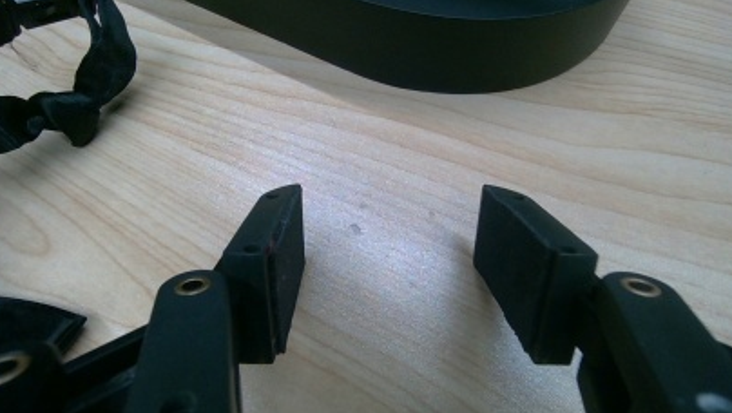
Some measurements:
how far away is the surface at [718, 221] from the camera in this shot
117 millimetres
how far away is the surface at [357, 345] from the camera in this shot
98 millimetres
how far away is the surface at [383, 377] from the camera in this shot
94 millimetres
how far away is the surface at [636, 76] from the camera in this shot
147 millimetres
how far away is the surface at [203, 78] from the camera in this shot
143 millimetres
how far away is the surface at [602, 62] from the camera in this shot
150 millimetres
